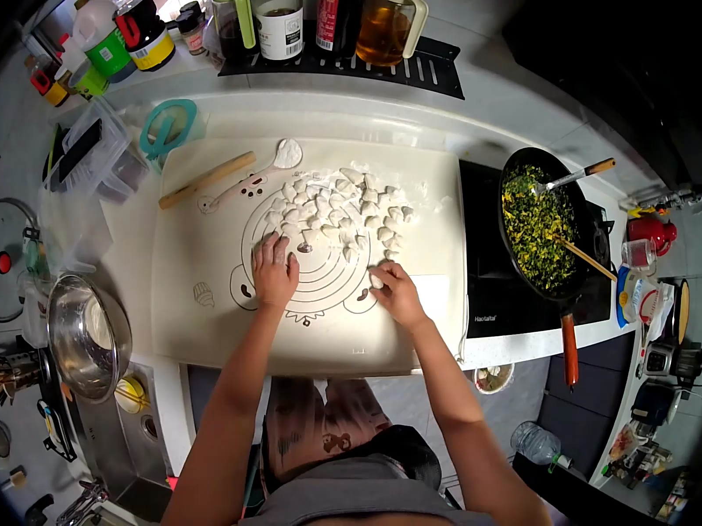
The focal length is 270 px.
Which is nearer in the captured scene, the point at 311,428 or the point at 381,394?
the point at 311,428

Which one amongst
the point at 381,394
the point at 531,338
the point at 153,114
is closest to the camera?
the point at 153,114

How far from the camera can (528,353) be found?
0.580 meters

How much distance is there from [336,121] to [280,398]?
70.9cm

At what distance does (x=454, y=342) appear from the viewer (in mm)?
555

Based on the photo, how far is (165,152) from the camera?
420 mm

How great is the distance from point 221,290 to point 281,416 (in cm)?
31.2

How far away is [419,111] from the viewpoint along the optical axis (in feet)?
1.770

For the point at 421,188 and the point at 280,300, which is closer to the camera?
the point at 280,300

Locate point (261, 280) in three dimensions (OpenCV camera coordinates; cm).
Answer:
(-16.5, 3.2, 47.8)

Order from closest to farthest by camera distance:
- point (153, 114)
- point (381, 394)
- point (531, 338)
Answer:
point (153, 114) < point (531, 338) < point (381, 394)

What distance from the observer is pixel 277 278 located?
1.544 ft

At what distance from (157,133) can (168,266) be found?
298 mm

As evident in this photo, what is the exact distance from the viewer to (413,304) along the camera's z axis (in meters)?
0.478

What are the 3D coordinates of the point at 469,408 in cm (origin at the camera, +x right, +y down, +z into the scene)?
(18.0, 21.9, 33.7)

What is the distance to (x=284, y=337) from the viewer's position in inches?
20.28

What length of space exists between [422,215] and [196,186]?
1.650 ft

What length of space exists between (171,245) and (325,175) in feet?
1.213

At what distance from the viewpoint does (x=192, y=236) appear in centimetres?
49.9

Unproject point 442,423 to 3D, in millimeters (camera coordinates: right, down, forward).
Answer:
(150, 261, 365)

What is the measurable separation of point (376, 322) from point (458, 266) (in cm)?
22.0

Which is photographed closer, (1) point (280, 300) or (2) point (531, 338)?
(1) point (280, 300)

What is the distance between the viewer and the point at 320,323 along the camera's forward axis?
0.524 meters
